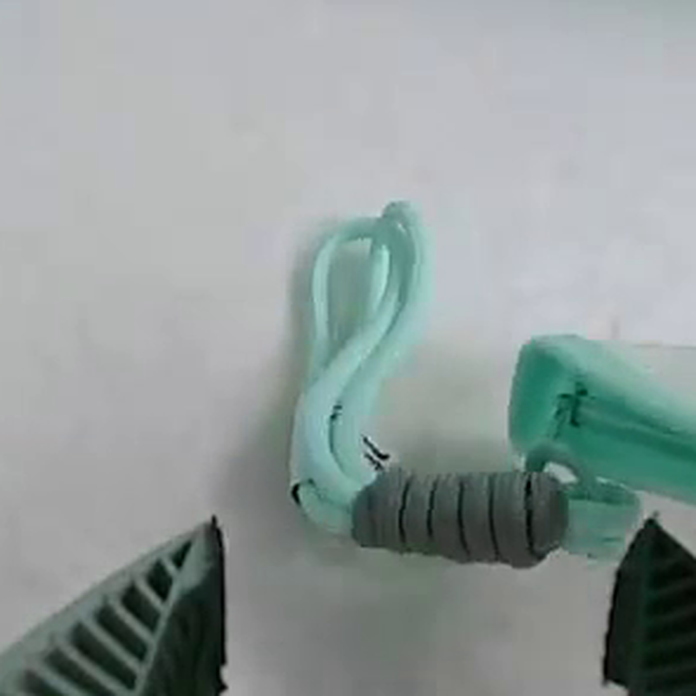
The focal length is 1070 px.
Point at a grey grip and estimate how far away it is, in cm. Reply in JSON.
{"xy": [470, 517], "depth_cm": 17.6}
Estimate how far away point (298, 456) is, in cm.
19.9
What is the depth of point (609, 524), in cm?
17.4
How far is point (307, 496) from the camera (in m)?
0.20
